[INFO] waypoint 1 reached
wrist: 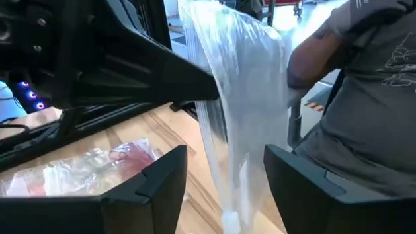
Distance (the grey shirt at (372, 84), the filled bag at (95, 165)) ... 0.638m
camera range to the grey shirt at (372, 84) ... 0.528m
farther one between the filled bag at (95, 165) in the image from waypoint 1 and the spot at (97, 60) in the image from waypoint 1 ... the filled bag at (95, 165) in the image from waypoint 1
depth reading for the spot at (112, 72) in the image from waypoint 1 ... 0.107m
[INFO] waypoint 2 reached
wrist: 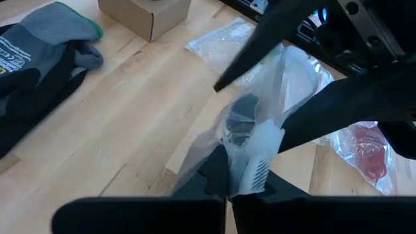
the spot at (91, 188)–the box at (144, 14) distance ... 0.239m
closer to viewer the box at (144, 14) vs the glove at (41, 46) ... the glove
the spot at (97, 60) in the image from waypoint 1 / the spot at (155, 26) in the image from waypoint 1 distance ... 0.330m
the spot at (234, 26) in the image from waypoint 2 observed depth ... 0.425m
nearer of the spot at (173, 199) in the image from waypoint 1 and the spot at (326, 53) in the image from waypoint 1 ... the spot at (173, 199) in the image from waypoint 1
